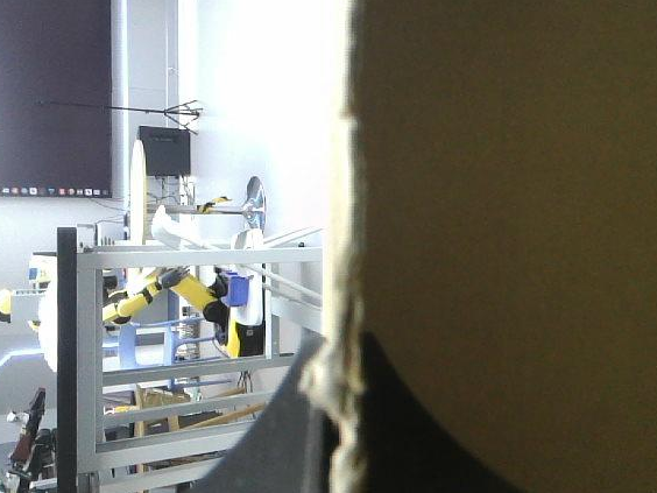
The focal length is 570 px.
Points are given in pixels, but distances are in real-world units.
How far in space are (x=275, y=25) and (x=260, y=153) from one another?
794 millimetres

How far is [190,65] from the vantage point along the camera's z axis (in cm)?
515.6

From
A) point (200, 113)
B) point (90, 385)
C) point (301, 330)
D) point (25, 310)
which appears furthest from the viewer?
point (200, 113)

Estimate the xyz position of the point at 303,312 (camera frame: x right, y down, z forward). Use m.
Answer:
(-0.137, 0.364, 3.169)

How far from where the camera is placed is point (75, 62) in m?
4.929

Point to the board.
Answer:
(525,208)

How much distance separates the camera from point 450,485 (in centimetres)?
6.7

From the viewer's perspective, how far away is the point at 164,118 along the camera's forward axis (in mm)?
5175

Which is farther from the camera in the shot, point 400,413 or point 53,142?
point 53,142

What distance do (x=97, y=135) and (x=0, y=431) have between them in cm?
250.6

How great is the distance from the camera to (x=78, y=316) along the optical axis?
1.563 metres

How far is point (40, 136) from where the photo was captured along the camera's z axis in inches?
190.12

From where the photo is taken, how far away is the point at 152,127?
16.629 feet

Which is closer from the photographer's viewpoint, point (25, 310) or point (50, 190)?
point (25, 310)

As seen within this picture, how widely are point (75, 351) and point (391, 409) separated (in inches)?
64.47

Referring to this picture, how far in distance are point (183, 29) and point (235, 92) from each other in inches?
54.65

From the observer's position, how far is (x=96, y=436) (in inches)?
62.58

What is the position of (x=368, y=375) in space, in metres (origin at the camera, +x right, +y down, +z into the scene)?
(0.007, 0.022, 0.097)
